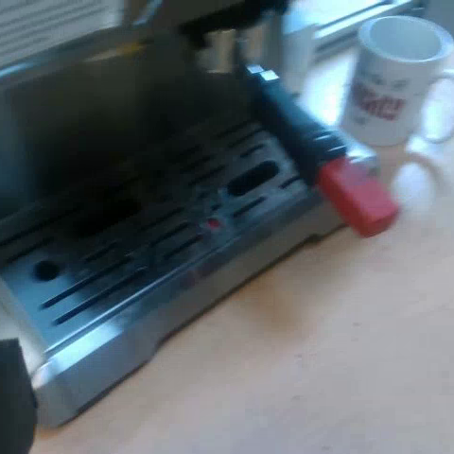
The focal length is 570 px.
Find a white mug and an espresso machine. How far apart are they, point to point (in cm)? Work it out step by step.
White mug: pixel (405, 49), depth ≈ 56.8 cm
Espresso machine: pixel (123, 165), depth ≈ 44.6 cm
Difference in the image plane ≈ 28.5 cm
Depth difference = 56.8 − 44.6 = 12.2 cm
Distance = √(difference in the image plane² + depth difference²) = √(28.5² + 12.2²) = 31.0 cm
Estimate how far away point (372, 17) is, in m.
0.70
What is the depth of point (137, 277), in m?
0.38
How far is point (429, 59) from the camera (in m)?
0.54
